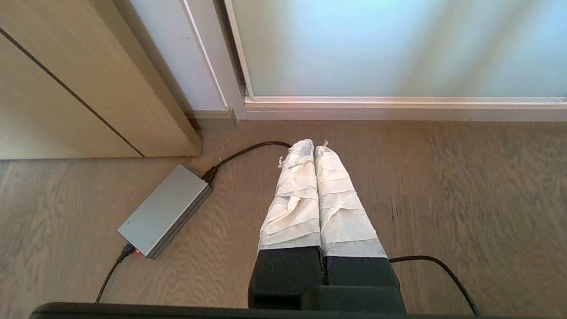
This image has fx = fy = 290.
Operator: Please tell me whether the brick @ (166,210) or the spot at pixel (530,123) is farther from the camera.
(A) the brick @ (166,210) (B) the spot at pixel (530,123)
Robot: B
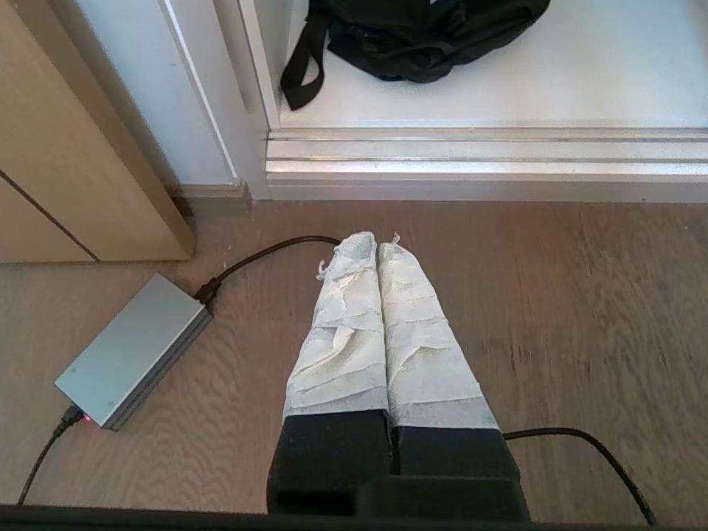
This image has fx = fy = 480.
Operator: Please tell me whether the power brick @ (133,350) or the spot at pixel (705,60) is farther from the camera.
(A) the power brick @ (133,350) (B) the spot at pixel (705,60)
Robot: B
